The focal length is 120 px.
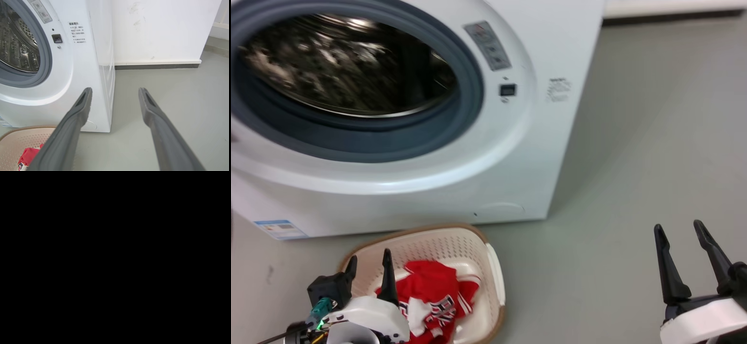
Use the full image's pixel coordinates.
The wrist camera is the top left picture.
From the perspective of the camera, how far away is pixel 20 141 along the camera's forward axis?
0.508 metres

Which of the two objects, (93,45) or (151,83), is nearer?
(93,45)

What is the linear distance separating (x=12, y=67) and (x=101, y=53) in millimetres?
409

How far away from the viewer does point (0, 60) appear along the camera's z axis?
0.464 m

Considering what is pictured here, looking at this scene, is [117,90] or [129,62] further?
[129,62]

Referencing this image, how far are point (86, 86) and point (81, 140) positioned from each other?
0.352 metres

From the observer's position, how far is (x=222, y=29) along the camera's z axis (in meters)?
1.179

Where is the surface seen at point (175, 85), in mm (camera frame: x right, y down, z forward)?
(432, -4, 842)

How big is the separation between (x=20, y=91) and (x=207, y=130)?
0.857 m

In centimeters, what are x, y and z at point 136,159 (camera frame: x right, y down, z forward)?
(9.4, 31.8, 50.4)

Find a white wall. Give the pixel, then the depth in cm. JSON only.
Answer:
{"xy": [156, 29], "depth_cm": 80.9}

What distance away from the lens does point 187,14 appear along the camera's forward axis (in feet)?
2.432

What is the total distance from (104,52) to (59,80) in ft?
0.603

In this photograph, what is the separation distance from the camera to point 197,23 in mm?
769

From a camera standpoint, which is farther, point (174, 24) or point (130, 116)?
point (174, 24)

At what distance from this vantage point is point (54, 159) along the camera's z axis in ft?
0.178

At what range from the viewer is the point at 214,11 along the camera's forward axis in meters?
0.718

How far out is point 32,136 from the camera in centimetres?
51.3

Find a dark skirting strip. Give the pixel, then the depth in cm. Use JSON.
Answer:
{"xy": [156, 66], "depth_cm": 99.5}
